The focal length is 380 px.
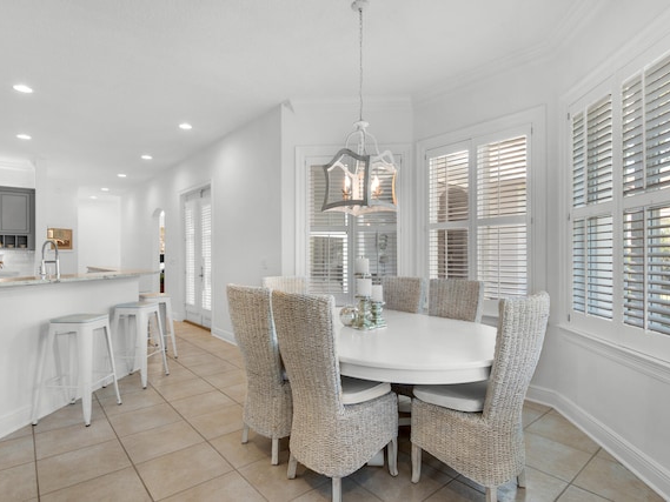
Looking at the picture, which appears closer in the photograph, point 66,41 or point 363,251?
point 66,41

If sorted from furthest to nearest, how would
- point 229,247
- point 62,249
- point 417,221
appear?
point 62,249, point 229,247, point 417,221

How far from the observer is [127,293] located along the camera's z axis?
387 centimetres

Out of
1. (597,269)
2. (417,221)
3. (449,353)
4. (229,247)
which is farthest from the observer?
(229,247)

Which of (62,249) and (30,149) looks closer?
(30,149)

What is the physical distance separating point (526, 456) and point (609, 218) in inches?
61.8

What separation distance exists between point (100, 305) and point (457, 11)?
3.80m

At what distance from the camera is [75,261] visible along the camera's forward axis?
769cm

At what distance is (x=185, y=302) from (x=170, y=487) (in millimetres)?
4956

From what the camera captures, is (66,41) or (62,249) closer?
(66,41)

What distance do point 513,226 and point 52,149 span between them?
649 centimetres

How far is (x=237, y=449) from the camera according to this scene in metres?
2.37

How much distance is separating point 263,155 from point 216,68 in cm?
121

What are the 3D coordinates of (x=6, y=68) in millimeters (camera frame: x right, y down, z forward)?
(-2845, -1583, 3335)

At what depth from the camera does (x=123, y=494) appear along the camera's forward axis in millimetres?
1933

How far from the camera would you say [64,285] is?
309cm

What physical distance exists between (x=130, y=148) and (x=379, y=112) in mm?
4016

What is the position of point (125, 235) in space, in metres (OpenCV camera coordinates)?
(-5.15, -0.38, 9.41)

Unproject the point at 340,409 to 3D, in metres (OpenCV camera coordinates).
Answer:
(0.03, 0.76, 1.79)

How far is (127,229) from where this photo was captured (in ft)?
30.3

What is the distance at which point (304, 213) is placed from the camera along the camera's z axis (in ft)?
13.6

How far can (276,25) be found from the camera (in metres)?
2.75

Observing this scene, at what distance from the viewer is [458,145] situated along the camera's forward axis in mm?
3602
